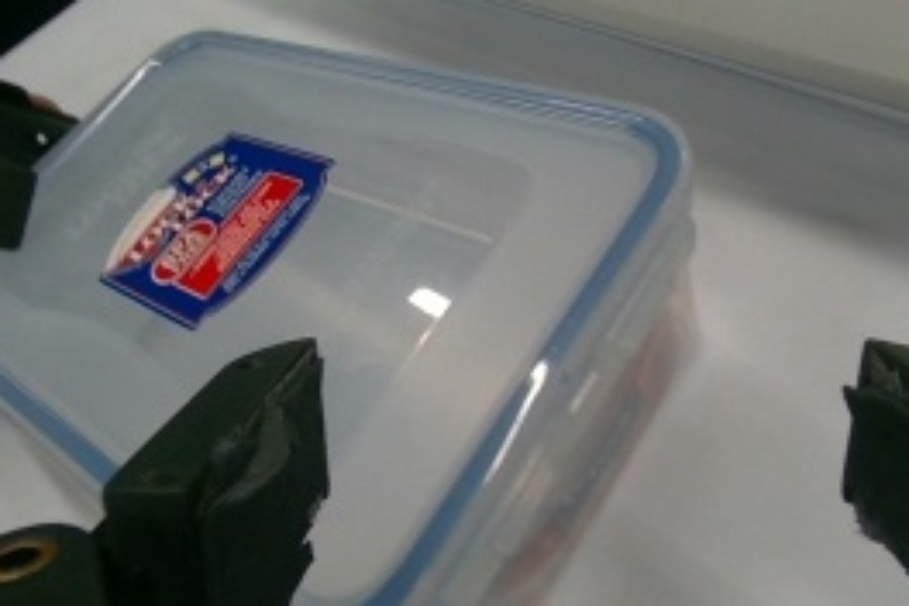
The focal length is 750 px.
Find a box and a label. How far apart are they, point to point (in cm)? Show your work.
Box: at (428, 218), depth ≈ 15.6 cm
Label: at (211, 228), depth ≈ 17.3 cm
Offset in the image plane ≈ 5.2 cm
Depth offset = 17.3 − 15.6 = 1.7 cm
Total distance = √(offset in the image plane² + depth offset²) = √(5.2² + 1.7²) = 5.5 cm
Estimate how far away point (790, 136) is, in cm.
23.2
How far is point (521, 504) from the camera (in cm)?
13.0
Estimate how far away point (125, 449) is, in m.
0.145
